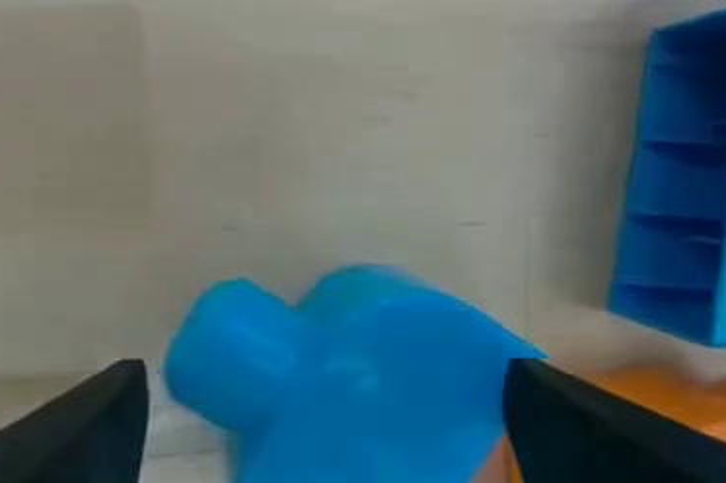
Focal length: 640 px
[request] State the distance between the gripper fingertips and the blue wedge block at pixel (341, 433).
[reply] About 0.8 cm
